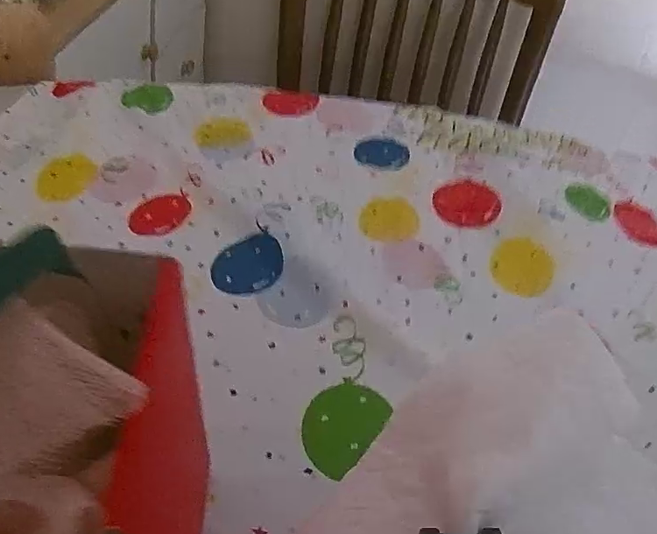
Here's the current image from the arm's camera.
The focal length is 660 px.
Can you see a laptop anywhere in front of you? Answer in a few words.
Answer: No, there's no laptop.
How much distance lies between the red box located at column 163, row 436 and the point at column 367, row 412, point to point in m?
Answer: Estimated: 0.131m.
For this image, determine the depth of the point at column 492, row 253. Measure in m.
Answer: 0.373m or so.
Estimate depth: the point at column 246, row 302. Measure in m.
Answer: 0.329m.
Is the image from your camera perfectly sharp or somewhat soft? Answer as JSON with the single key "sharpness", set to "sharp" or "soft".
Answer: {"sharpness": "soft"}
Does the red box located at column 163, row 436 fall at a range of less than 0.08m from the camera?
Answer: no
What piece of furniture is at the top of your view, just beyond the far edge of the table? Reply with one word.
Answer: Chair
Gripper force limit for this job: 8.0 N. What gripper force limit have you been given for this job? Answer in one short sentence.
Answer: My gripper force limit is 8.0 N.
